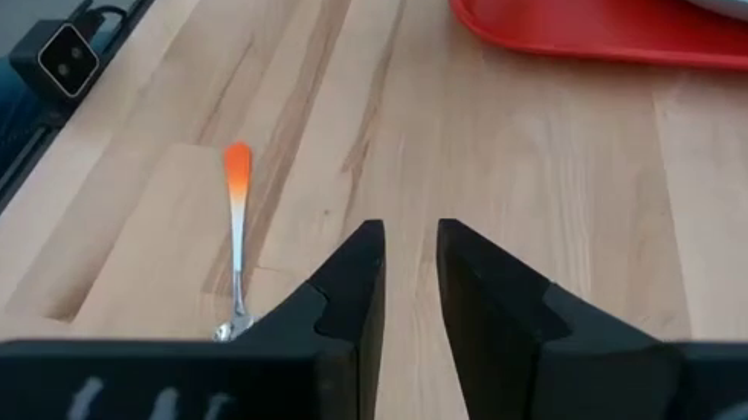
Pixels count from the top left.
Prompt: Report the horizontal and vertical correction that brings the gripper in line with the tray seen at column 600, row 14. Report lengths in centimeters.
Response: right 17.7 cm / up 2.4 cm

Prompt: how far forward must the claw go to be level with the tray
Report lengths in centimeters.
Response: 30.3 cm

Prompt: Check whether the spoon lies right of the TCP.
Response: no

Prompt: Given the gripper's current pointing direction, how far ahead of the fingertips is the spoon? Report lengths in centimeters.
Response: 21.6 cm

